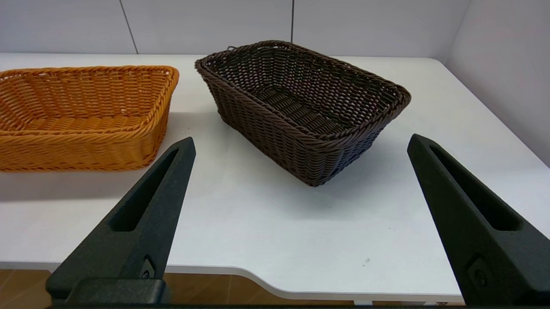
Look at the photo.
Determine the additional camera distance of the spot at pixel (0, 156) over the spot at pixel (498, 292). Report lengths in centimeters.

25.8

How much farther into the scene does the spot at pixel (399, 16) lie than the spot at pixel (99, 287)? Report lengths in centimeters.

56.9

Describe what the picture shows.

Two empty woven baskets, one orange-brown and one dark brown, sit on a white surface between the black fingers of a gripper.

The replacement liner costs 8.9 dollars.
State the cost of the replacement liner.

8.9 dollars

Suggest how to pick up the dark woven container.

Grip it gently by the rim.

Give me the depth of the spot at pixel (215, 134). Report lengths in centimeters.

43.3

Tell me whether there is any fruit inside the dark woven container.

No, there isn't.

